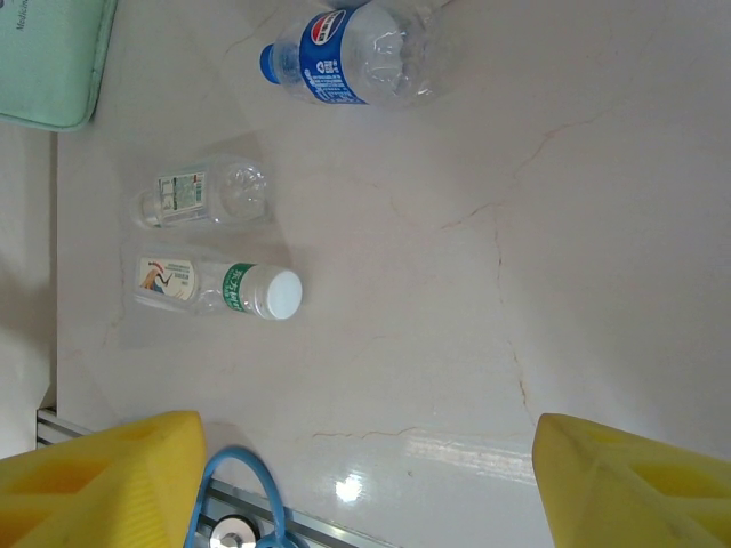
[request] What is the separation between the fingertips and the green label at column 232, row 280?
[reply] 0.265 m
